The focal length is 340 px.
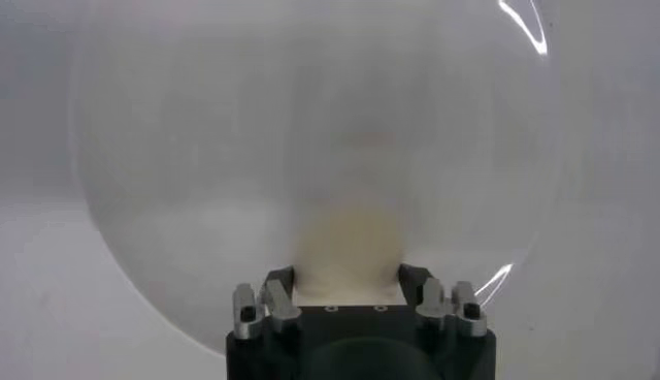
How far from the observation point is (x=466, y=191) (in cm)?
25.6

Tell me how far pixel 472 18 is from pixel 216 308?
0.261 meters

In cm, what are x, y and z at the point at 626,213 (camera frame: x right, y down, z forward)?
(26.0, 1.5, 29.7)

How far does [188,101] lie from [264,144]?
5.3 centimetres

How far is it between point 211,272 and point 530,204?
247 mm

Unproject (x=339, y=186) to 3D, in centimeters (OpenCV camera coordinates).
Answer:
(0.5, -0.7, 23.6)

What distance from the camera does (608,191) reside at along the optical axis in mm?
288

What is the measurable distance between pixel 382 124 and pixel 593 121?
0.601 ft

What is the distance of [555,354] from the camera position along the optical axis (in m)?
0.300

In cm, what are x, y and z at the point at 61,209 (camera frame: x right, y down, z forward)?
(-16.5, 0.8, 20.4)

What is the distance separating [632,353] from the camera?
1.046 feet

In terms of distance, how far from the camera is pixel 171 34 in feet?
0.667

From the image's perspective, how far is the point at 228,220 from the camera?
8.81 inches

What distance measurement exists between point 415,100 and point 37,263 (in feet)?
0.867

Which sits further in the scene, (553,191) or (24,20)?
(553,191)

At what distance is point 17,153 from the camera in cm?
19.7

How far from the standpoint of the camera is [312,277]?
22.3 centimetres

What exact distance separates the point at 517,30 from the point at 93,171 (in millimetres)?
299

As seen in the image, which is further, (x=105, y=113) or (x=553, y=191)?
(x=553, y=191)

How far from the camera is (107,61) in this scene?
0.643 feet

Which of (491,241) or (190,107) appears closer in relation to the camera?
(190,107)
